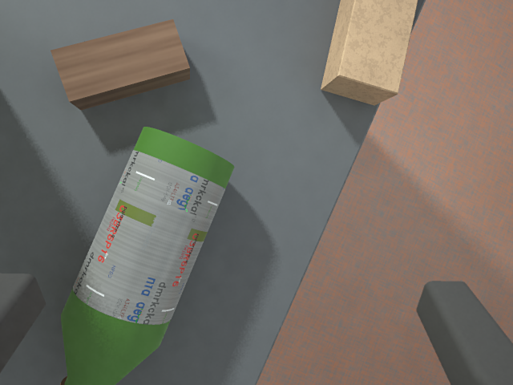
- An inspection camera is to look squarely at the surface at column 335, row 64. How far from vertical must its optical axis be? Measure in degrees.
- roughly 90 deg
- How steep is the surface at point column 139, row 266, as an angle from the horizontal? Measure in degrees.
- roughly 3 deg
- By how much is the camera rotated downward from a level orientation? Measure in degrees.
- roughly 80 deg
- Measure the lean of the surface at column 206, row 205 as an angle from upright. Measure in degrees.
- roughly 42 deg
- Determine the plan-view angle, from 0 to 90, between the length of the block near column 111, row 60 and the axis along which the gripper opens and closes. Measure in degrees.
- roughly 20 deg
